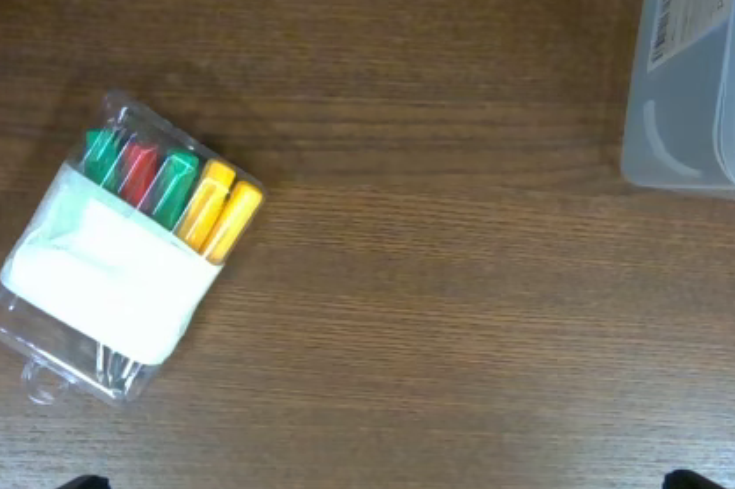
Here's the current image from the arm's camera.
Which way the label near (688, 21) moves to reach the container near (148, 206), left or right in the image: left.
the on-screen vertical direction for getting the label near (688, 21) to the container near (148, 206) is down
